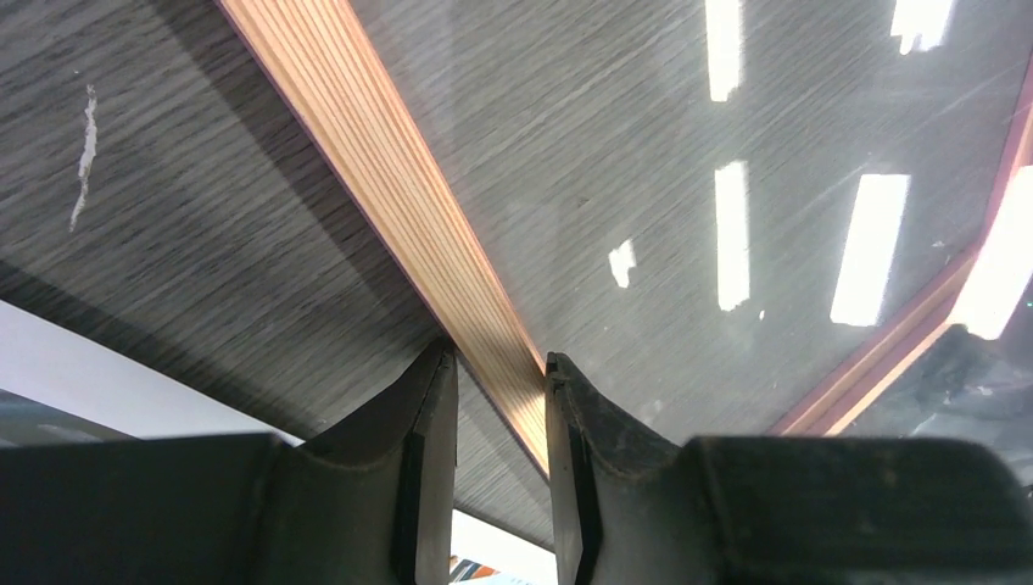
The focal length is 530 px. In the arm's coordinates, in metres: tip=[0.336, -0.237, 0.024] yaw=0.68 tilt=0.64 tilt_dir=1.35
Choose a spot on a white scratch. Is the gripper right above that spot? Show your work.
White scratch: at (91, 94)
Going straight down, the gripper lands at: (505, 358)
Gap right in the picture: about -0.074 m
Gap up in the picture: about 0.074 m
Picture right, in the arm's axes = (cos(yaw), sin(yaw)) = (cos(0.68), sin(0.68)) = (0.778, 0.629)
Picture up, in the arm's axes = (-sin(yaw), cos(yaw)) = (-0.629, 0.778)
Move = gap right * picture right + gap up * picture up = -0.074 * (0.778, 0.629) + 0.074 * (-0.629, 0.778) = (-0.104, 0.011) m
Goal = tip + move = (0.336, -0.237) + (-0.104, 0.011) = (0.232, -0.226) m
Length of the move = sqrt((-0.104)^2 + 0.011^2) = 0.105 m
Lined up (within 0.02 m)? 0.105 >= 0.02, so no
